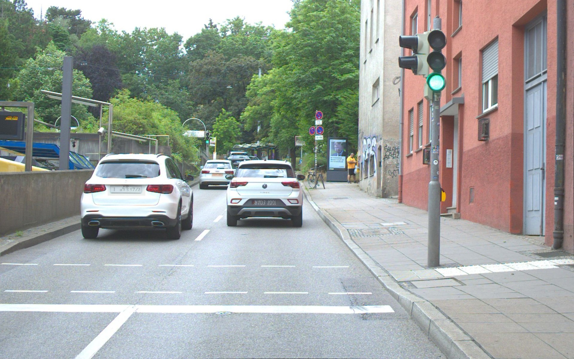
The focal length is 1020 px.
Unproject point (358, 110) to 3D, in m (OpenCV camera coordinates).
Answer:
(3.58, -3.19, 50.32)

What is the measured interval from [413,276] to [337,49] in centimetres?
4951

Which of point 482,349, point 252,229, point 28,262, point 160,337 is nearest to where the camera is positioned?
point 482,349

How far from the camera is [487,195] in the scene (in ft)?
66.9

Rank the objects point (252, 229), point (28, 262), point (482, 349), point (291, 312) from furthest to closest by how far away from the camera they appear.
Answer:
point (252, 229)
point (28, 262)
point (291, 312)
point (482, 349)

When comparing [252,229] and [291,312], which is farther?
[252,229]

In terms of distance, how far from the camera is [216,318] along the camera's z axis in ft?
32.2

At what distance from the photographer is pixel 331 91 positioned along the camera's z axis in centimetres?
6005

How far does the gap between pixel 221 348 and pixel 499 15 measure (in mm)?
13179

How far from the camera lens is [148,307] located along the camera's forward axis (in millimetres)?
10602

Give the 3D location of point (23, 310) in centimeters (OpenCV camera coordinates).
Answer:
(-262, 134, 1026)

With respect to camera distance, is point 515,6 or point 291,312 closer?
point 291,312

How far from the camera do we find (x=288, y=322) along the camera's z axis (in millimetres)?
9588

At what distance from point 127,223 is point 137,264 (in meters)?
3.50

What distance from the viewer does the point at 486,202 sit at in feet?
66.8

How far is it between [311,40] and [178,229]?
4252 centimetres

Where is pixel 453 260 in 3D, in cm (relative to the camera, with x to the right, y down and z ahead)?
(240, 119, 1456)

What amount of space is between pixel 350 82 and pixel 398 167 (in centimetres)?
2260

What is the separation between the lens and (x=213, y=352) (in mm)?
8179

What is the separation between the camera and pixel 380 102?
1658 inches

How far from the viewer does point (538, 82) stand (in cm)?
1770

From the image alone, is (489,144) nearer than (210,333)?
No

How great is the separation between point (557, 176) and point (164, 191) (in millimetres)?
6893
